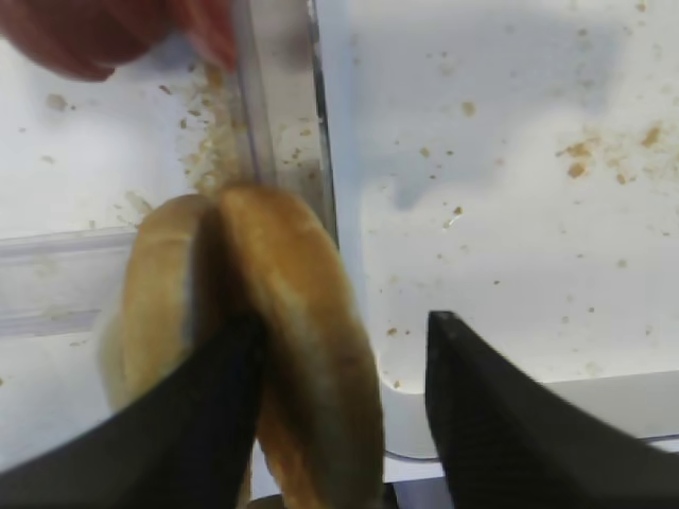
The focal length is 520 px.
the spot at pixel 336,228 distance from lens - 18cm
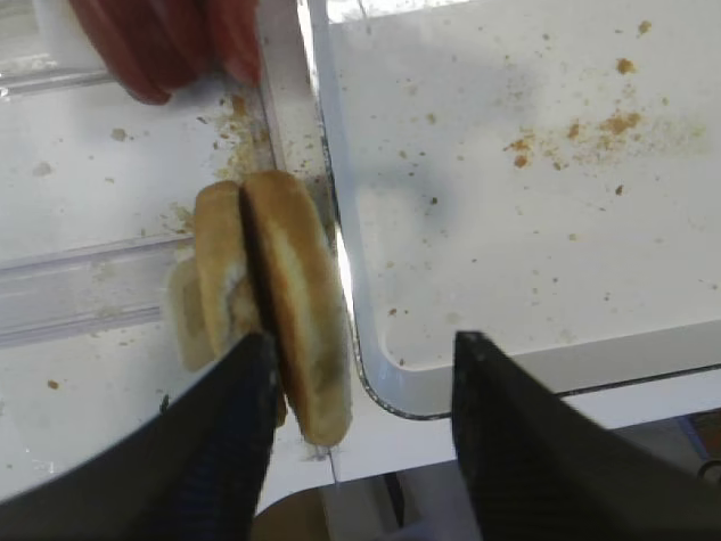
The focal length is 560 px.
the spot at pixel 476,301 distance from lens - 25cm
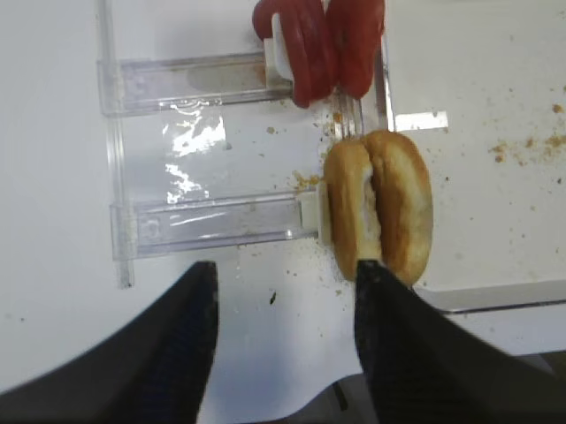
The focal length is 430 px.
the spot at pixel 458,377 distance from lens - 6cm
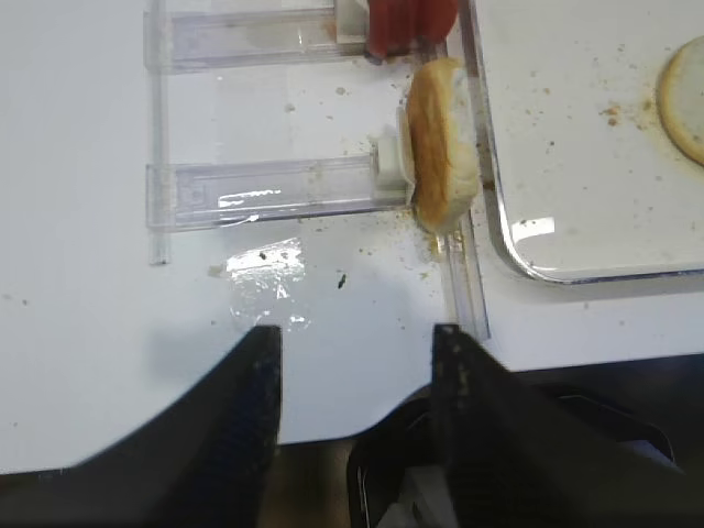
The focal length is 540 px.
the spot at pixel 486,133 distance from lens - 33cm
